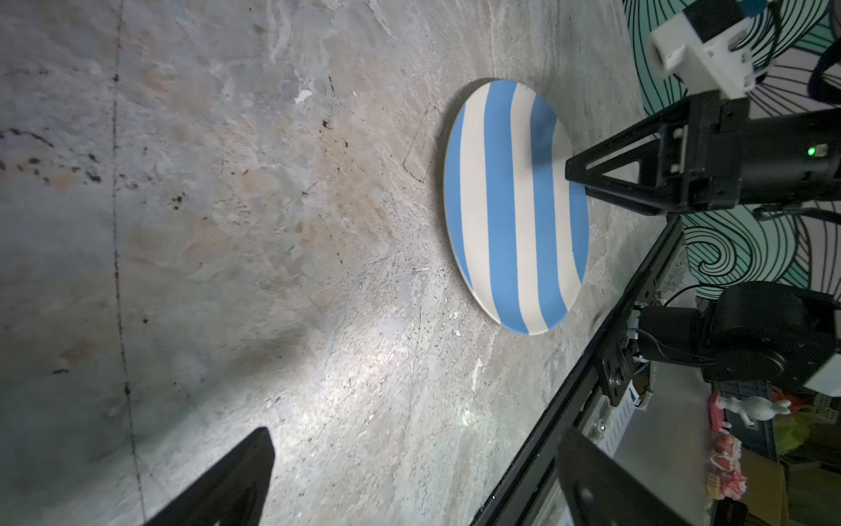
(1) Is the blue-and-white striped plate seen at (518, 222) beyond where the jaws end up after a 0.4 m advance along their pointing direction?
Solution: no
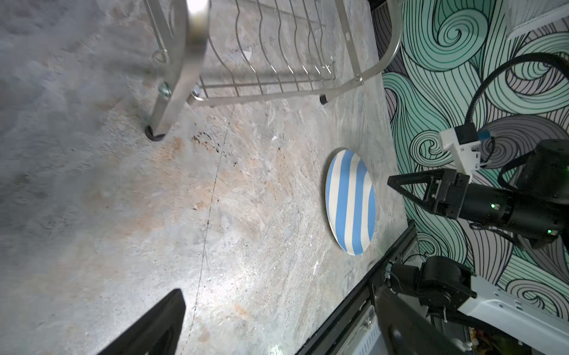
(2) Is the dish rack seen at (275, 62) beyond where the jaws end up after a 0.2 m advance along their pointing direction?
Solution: yes
